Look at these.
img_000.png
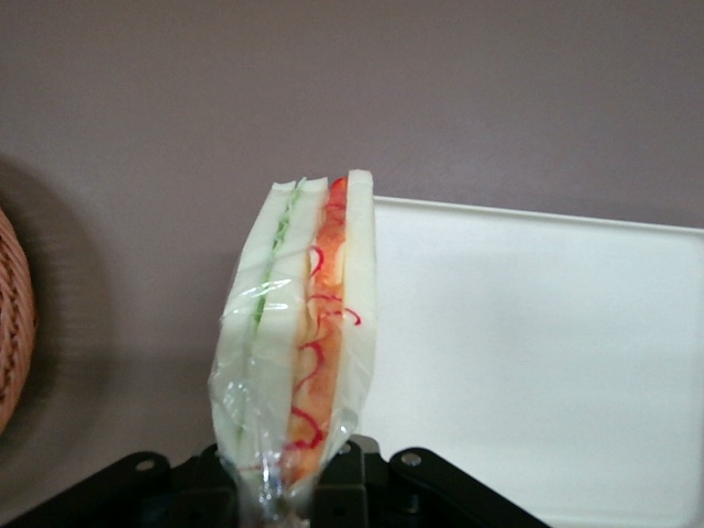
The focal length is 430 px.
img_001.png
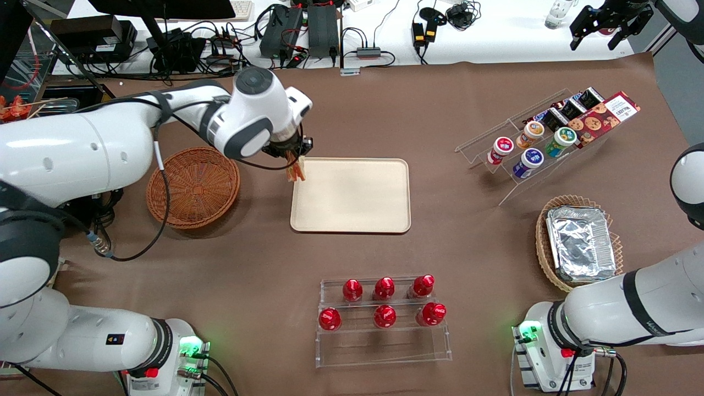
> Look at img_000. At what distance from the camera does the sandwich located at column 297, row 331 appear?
4.6 inches.
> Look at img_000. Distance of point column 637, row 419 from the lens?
14.5 inches.
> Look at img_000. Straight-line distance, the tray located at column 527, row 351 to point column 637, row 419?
4.5 inches.
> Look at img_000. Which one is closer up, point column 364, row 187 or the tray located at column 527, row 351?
Point column 364, row 187.
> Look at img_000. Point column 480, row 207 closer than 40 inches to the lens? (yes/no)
Yes.
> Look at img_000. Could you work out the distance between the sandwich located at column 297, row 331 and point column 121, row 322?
11.4 inches.
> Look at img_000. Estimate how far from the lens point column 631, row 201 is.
14.7 inches.
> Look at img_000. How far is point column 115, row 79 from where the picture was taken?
13.8 inches.
